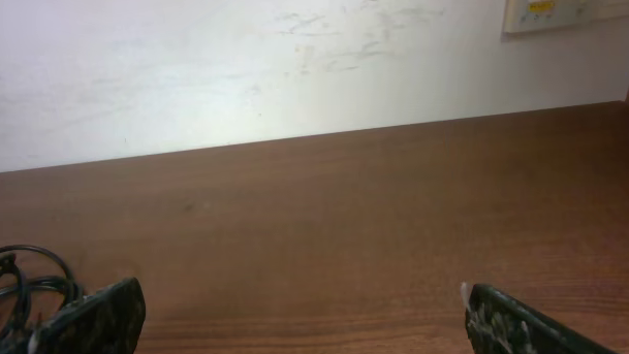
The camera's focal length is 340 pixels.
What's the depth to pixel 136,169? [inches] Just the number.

23.1

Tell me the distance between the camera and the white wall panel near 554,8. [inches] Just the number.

20.5

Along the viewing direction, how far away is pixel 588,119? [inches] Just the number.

21.9

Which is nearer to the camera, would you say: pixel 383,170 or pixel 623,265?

pixel 623,265

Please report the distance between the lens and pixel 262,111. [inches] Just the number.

23.8

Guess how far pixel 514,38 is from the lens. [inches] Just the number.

21.8

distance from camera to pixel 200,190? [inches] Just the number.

19.5

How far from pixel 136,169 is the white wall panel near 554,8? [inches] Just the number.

28.9

